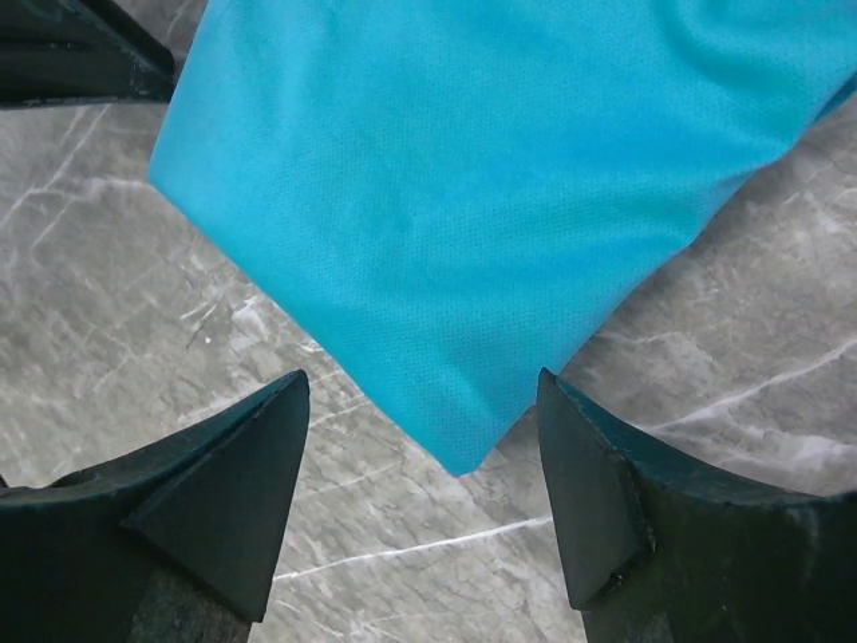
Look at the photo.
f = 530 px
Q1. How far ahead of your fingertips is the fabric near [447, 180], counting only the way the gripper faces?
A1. 2.9 inches

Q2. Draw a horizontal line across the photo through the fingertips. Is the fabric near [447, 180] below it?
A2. no

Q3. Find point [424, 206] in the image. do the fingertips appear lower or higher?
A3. lower

